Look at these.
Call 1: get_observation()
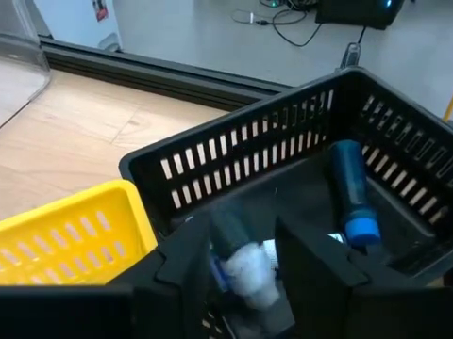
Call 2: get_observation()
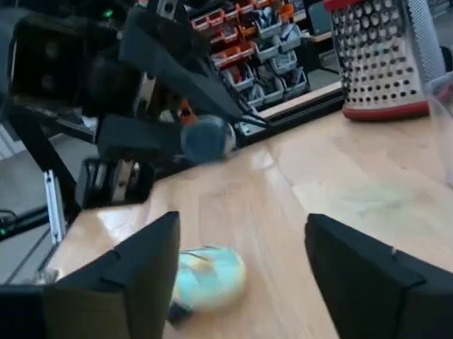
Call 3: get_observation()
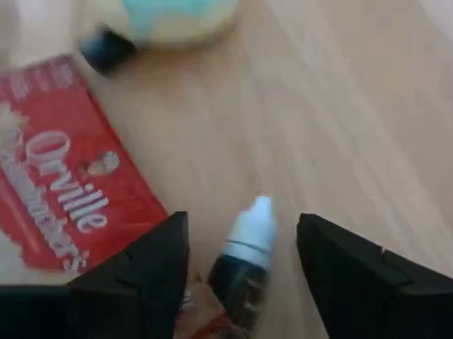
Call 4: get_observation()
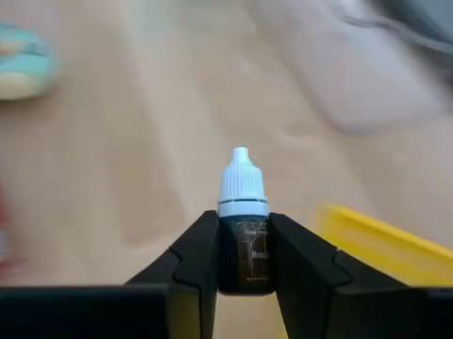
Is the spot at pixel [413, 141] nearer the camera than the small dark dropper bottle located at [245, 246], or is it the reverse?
the small dark dropper bottle located at [245, 246]

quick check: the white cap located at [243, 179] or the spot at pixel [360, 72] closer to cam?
the white cap located at [243, 179]

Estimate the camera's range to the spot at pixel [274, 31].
about 32.5 centimeters

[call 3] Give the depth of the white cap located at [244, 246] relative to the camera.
about 10.5 centimeters

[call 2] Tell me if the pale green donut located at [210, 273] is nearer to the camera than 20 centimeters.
no

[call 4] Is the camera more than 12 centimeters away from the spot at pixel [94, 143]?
yes

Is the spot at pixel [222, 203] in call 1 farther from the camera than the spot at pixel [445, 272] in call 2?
yes

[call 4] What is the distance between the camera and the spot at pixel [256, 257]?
about 9.0 centimeters

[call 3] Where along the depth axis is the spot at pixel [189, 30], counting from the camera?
about 16.4 centimeters

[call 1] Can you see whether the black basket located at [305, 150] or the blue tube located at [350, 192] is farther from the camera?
the black basket

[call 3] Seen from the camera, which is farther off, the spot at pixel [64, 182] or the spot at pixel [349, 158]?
the spot at pixel [349, 158]

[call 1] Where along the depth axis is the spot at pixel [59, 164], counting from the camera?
about 21.5 centimeters

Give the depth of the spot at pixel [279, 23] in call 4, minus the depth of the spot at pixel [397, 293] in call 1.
28.5 centimeters

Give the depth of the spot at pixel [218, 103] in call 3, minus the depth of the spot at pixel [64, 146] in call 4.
-8.4 centimeters

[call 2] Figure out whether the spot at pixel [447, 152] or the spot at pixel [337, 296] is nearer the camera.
the spot at pixel [337, 296]

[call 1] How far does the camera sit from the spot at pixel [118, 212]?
about 14.0 centimeters

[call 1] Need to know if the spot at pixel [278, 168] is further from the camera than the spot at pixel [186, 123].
no

